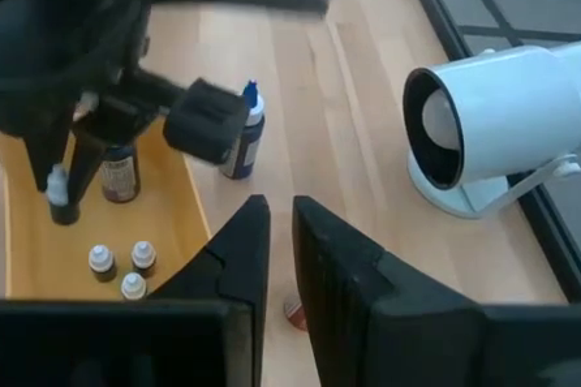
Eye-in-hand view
**pointing line of jaws within 4.5 cm of the blue bottle at (241, 163)
Write 1 for yes and 0 for no.**
0

**Are my finger tips less than 70 cm off from the white cylinder at (545, 102)? Write 1 for yes and 0 for no.**
1

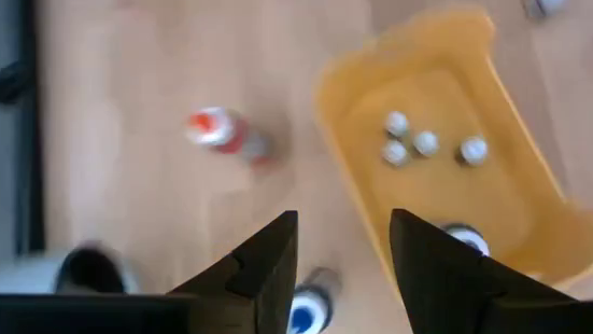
**Are my finger tips less than 20 cm off from the yellow tray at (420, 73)? Write 1 for yes and 0 for no.**
0

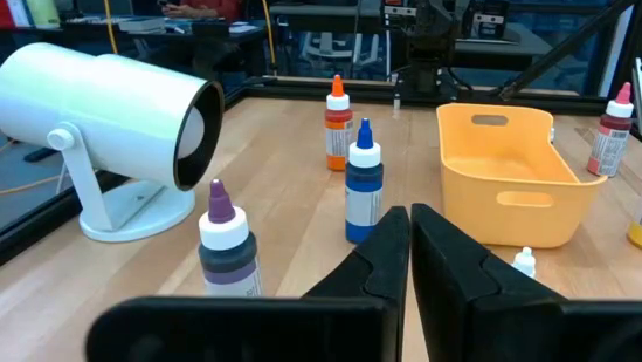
**Are my finger tips less than 30 cm off from the blue bottle at (364, 182)? Write 1 for yes and 0 for no.**
1

